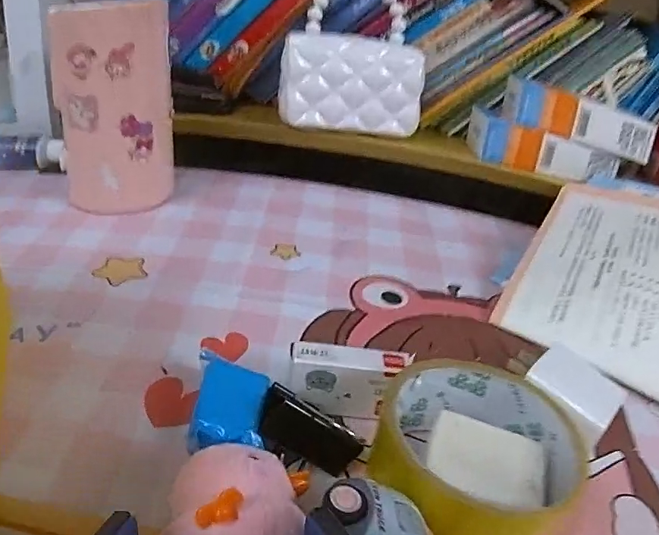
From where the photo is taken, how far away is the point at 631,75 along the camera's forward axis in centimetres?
51.3

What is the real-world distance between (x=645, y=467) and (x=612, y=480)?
3.1 centimetres

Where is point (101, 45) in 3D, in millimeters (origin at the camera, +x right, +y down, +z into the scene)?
(-147, -161, 350)

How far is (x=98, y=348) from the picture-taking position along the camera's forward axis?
0.925ft

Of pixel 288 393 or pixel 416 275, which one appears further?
pixel 416 275

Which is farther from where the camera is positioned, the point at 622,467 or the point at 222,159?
the point at 222,159

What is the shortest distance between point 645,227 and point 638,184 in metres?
0.094

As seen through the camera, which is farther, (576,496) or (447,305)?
(447,305)

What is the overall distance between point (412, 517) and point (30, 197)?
0.410 metres

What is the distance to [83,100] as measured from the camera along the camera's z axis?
36.8cm

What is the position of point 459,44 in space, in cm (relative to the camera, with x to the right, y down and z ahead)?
(13.3, -22.1, 51.7)

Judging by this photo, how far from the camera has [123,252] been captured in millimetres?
370

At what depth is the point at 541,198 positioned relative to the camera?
0.523 meters

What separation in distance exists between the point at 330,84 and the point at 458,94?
132 mm

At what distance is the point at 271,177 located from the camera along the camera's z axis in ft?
1.660

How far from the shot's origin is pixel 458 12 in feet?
1.650

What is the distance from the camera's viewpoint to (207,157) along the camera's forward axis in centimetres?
52.8
